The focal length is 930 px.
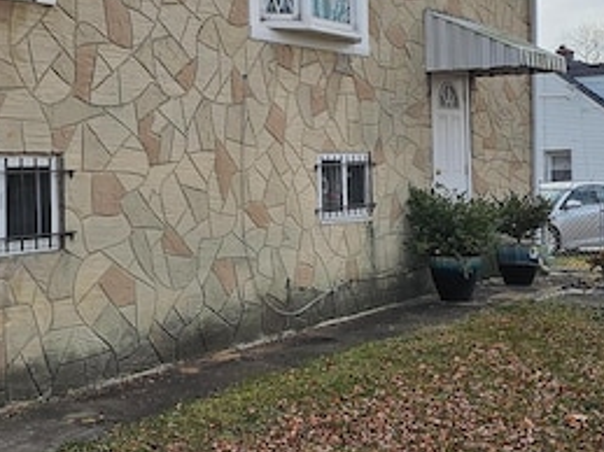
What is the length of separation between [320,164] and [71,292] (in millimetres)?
3530

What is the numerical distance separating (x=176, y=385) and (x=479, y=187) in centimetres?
669

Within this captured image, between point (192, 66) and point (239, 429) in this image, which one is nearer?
point (239, 429)

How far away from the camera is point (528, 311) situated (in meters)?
9.63

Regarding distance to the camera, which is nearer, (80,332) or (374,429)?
(374,429)

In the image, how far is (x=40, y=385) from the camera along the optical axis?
652 centimetres

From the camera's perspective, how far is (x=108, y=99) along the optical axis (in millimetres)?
6992

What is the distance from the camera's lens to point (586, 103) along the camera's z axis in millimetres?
31946

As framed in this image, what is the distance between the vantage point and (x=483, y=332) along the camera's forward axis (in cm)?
853

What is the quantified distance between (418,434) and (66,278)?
9.01ft

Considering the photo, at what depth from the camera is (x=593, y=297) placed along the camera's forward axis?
35.9 ft

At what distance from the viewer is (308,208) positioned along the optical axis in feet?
30.6

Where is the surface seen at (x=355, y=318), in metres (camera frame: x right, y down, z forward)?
(0.54, 0.94, 9.83)

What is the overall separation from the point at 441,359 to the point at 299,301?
2140mm

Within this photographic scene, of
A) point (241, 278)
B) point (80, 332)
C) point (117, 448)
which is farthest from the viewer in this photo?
point (241, 278)

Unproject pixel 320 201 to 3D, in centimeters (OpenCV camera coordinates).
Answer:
(18, -26, 954)

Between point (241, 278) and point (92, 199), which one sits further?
point (241, 278)

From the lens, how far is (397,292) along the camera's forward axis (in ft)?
35.2

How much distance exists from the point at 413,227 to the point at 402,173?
2.09 ft

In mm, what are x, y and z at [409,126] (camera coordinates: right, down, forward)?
(1236, -1163, 10895)

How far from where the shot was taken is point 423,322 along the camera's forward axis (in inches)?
369

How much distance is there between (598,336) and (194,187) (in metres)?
3.74

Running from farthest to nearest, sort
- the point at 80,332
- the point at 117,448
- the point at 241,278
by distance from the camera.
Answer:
the point at 241,278 → the point at 80,332 → the point at 117,448
